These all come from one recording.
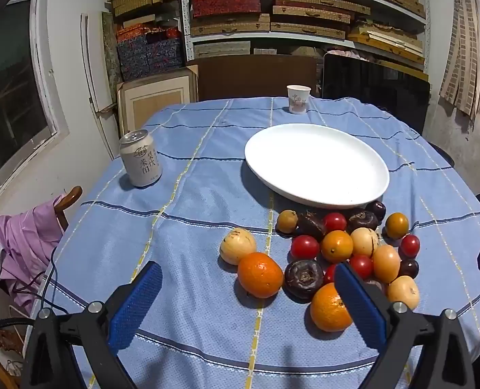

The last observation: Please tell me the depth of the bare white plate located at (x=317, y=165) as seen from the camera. 360 mm
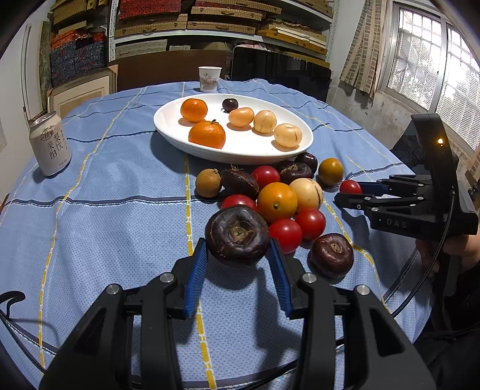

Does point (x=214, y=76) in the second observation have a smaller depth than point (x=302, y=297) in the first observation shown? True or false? false
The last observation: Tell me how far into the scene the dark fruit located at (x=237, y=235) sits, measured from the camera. 113 mm
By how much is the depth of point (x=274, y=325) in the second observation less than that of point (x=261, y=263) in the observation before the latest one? 77 mm
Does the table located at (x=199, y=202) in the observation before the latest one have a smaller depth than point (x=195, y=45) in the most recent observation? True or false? true
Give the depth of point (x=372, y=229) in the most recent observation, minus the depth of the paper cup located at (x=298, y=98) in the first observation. -383 mm
